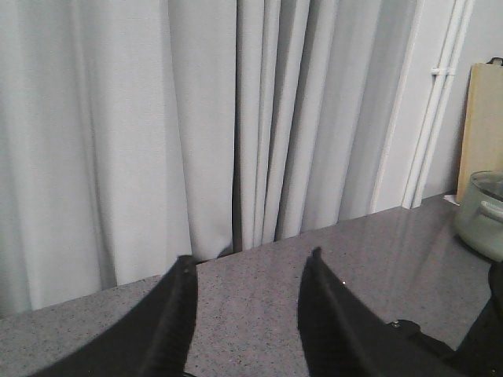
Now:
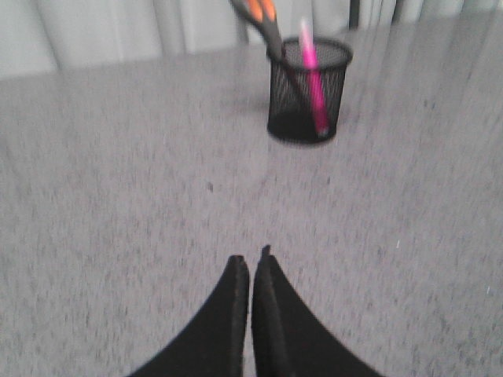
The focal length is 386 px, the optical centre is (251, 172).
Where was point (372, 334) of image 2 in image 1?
out of view
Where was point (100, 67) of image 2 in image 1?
out of view
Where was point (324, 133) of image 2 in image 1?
out of view
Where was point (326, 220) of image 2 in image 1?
out of view
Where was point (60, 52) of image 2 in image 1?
out of view
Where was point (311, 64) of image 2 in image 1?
out of view
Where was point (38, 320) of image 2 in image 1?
out of view
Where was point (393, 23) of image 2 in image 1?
[274, 250]
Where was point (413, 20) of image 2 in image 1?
[293, 243]
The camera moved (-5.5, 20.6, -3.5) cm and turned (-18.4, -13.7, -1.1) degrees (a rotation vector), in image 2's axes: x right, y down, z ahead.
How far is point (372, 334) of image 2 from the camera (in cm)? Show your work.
In image 1: out of view, so can't triangulate
Depth ~ 25.7 cm
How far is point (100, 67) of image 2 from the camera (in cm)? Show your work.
In image 1: out of view, so can't triangulate
Depth ~ 59.5 cm
